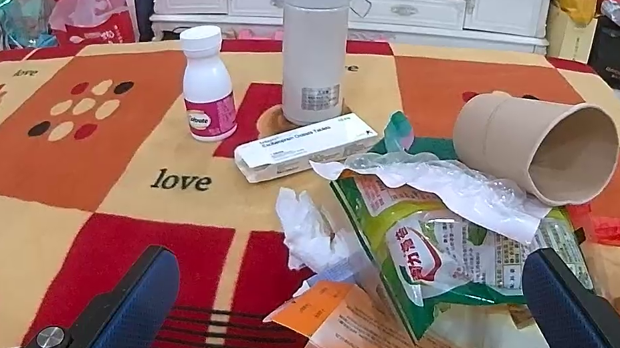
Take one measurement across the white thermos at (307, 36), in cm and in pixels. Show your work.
True size ≈ 6.1 cm
Opposite edges: (283, 36), (347, 38)
Size in the image = √((347 − 283)² + (38 − 36)²) = 64 px
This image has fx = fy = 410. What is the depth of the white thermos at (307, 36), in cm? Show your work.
Distance from the camera = focal length × true size ÷ size in the image = 410 × 6.1 ÷ 64 = 39.1 cm
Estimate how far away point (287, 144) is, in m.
0.354
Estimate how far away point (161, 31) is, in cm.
186.4
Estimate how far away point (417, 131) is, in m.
0.416
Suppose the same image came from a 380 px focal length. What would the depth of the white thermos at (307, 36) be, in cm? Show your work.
Distance from the camera = focal length × true size ÷ size in the image = 380 × 6.1 ÷ 64 = 36.2 cm
